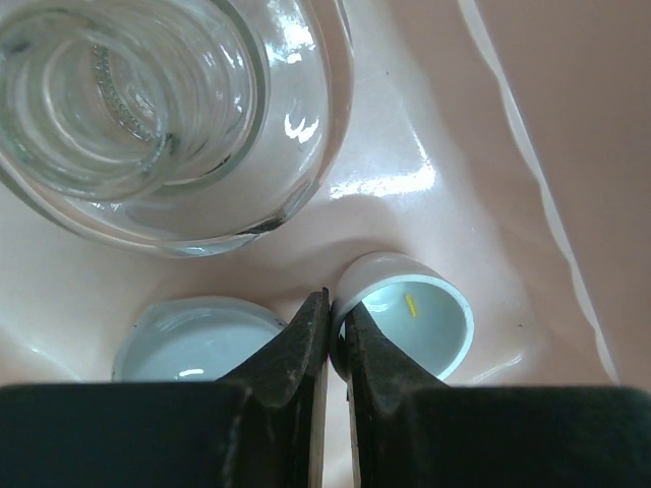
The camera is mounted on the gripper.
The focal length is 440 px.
Input: The small white dish at (418,315) is less than 15 in from camera, true?
Output: yes
Input: The spot at (261,129) is less than 2 in from camera, true?
Output: no
Input: The spot at (283,75) is less than 6 in from camera, true?
Output: yes
